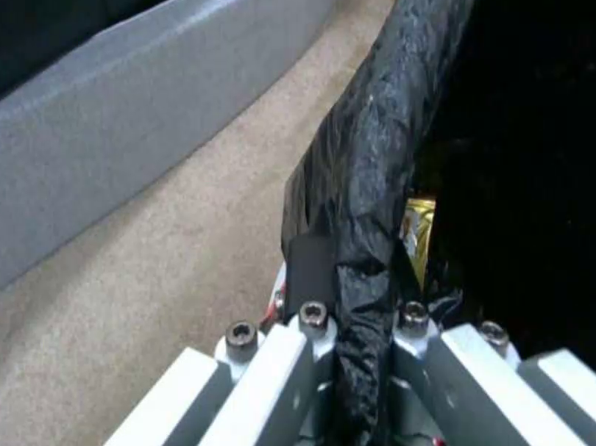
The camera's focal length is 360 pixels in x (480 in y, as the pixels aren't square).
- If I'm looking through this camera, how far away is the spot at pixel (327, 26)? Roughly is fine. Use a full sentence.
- Along the camera's viewing axis, the spot at pixel (327, 26) is 83 cm out.
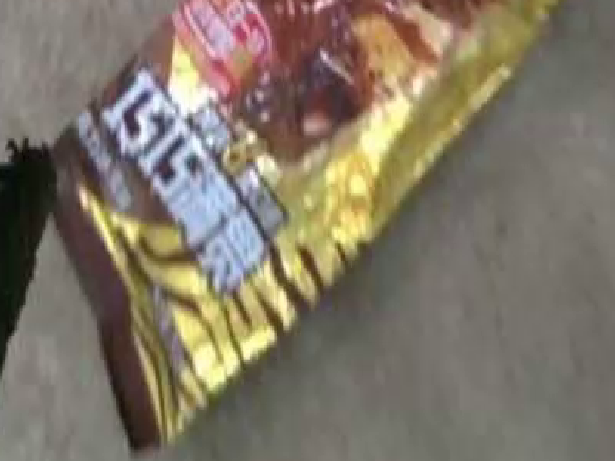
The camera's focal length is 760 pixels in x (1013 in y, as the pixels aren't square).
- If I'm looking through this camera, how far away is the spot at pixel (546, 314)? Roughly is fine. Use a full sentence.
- Along the camera's viewing axis, the spot at pixel (546, 314) is 18 cm out.
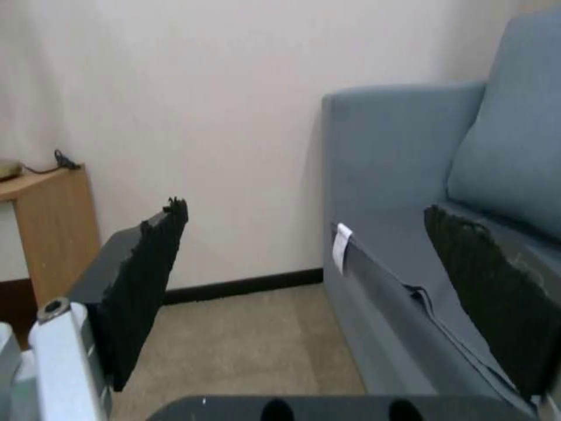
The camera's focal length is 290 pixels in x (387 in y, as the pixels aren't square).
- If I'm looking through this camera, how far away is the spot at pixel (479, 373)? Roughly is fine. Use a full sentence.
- Along the camera's viewing axis, the spot at pixel (479, 373) is 36 cm out.
